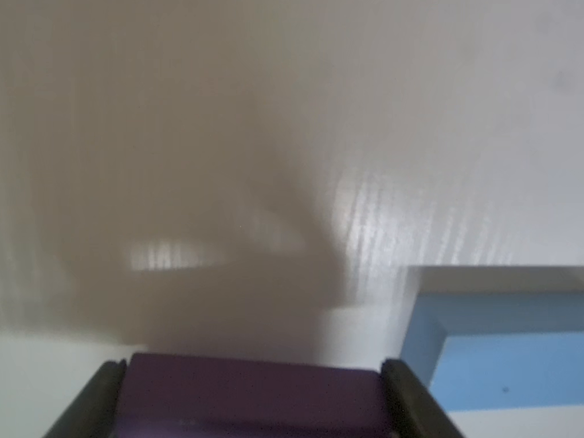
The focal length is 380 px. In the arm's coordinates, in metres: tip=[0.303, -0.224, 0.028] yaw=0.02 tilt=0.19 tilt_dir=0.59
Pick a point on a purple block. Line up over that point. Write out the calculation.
Purple block: pixel (222, 423)
Going straight down, the gripper lands at: (254, 380)
Offset right in the image ≈ -0.009 m
Offset up in the image ≈ 0.006 m (measured parallel to the ground, though from here the point appears below the landing spot)
Image right, in the arm's axes = (cos(yaw), sin(yaw)) = (cos(0.02), sin(0.02)) = (1.000, 0.020)
Image up, in the arm's axes = (-sin(yaw), cos(yaw)) = (-0.020, 1.000)
Move = offset right × image right + offset up × image up = -0.009 × (1.000, 0.020) + 0.006 × (-0.020, 1.000) = (-0.009, 0.006) m
Goal = tip + move = (0.303, -0.224) + (-0.009, 0.006) = (0.294, -0.218) m
Distance to move = √((-0.009)² + 0.006²) = 0.011 m
Lined up to begin with (within 0.02 m)? 0.011 < 0.02, so yes
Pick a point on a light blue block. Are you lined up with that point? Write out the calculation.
Light blue block: pixel (493, 349)
Going straight down, the gripper lands at: (254, 380)
Offset right in the image ≈ 0.062 m
Offset up in the image ≈ 0.003 m
Image right, in the arm's axes = (cos(yaw), sin(yaw)) = (cos(0.02), sin(0.02)) = (1.000, 0.020)
Image up, in the arm's axes = (-sin(yaw), cos(yaw)) = (-0.020, 1.000)
Move = offset right × image right + offset up × image up = 0.062 × (1.000, 0.020) + 0.003 × (-0.020, 1.000) = (0.062, 0.004) m
Goal = tip + move = (0.303, -0.224) + (0.062, 0.004) = (0.365, -0.220) m
Distance to move = √(0.062² + 0.004²) = 0.062 m
Lined up (within 0.02 m)? 0.062 ≥ 0.02, so no
